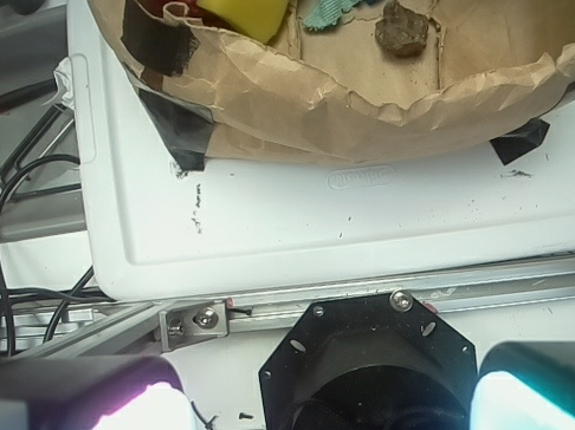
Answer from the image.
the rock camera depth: 10.3 inches.
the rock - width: 1.4 inches.
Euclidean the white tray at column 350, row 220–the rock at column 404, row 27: 5.4 inches.
